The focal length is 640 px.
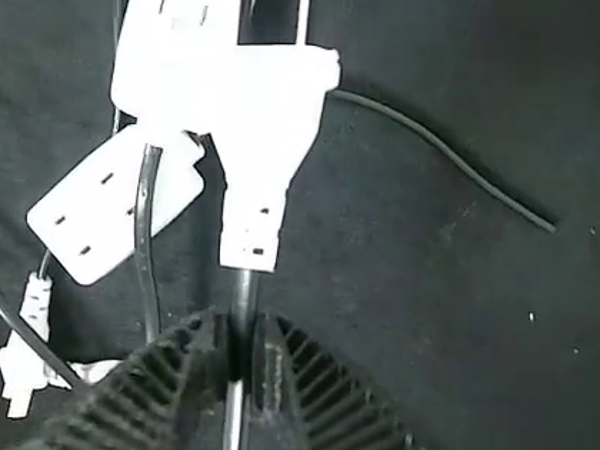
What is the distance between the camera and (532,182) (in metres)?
0.206

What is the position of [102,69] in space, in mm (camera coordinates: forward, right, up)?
(199, -60, 47)

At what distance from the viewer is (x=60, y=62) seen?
0.199 m

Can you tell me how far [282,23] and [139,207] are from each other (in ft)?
0.224

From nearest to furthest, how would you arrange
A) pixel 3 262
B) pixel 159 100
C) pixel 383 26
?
pixel 159 100 < pixel 383 26 < pixel 3 262

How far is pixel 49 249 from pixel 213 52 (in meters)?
0.098

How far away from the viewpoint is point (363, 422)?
0.322 feet

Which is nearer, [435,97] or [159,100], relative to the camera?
[159,100]

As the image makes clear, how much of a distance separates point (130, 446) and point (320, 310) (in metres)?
0.139

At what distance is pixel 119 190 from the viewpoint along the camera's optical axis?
19.5 cm

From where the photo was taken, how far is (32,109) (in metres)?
0.204

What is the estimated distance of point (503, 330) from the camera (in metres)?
0.227

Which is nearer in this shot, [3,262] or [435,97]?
[435,97]

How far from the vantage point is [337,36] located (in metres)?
0.192

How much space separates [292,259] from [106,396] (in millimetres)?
122

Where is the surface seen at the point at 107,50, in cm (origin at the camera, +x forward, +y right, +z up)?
(19.7, -5.8, 5.2)

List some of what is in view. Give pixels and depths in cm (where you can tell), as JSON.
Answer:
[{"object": "white outlet socket", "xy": [182, 19], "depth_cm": 16.9}, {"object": "white two-prong plug", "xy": [262, 117]}]

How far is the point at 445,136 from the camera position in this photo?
202 mm
